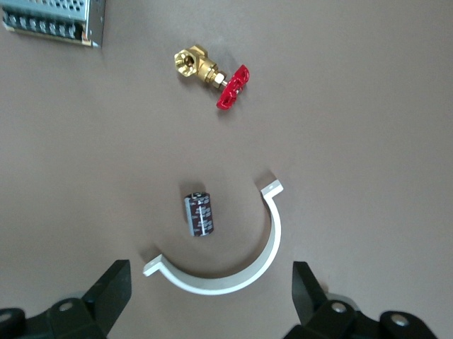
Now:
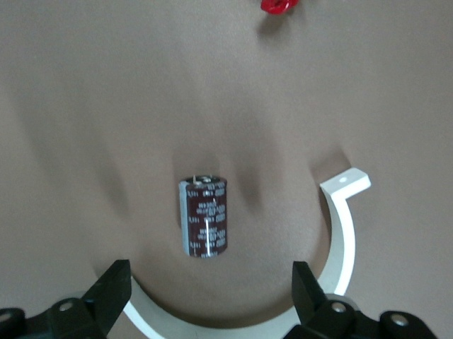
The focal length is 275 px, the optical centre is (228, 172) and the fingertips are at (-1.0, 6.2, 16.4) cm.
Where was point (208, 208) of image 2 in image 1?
[201, 210]
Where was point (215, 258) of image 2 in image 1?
[208, 235]
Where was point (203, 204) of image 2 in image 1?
[198, 208]
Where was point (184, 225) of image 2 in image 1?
[189, 220]
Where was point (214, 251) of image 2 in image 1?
[207, 232]
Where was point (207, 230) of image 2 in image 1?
[202, 221]
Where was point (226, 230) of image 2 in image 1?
[212, 220]
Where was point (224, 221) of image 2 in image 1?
[211, 216]
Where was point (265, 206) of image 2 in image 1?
[232, 205]
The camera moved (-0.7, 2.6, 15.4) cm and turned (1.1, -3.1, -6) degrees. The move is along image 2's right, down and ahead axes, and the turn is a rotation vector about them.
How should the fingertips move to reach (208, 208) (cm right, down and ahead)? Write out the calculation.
Same point in image 1: (201, 210)
Lens distortion: small
With the camera's turn undone = (201, 210) rotated by (-1.1, 3.1, 6) degrees = (212, 213)
Shift in y = 213 - 208 = 5 px, too small to triangulate
Estimated depth ≈ 16.4 cm
Right of the camera = (x - centre x) · depth / focal length = (208 - 228) · 16.4 / 275 = -1.2 cm
Down from the camera = (y - centre y) · depth / focal length = (208 - 172) · 16.4 / 275 = 2.1 cm
From the fingertips = (right, down, depth) - fingertips = (-1.2, 2.1, 16.4) - (-1.0, 6.2, 16.4) = (-0.2, -4.1, 0.0) cm
Between the fingers? no
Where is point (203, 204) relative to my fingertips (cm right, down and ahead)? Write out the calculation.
Same point in image 1: (198, 208)
Lens distortion: small
With the camera's turn undone = (198, 208) rotated by (-1.1, 3.1, 6) degrees = (209, 211)
Shift in y = 211 - 204 = 7 px, too small to triangulate
Estimated depth ≈ 16.3 cm
Right of the camera = (x - centre x) · depth / focal length = (203 - 228) · 16.3 / 275 = -1.5 cm
Down from the camera = (y - centre y) · depth / focal length = (204 - 172) · 16.3 / 275 = 1.9 cm
From the fingertips = (right, down, depth) - fingertips = (-1.5, 1.9, 16.3) - (-1.0, 6.2, 16.4) = (-0.5, -4.3, -0.1) cm
Between the fingers? no
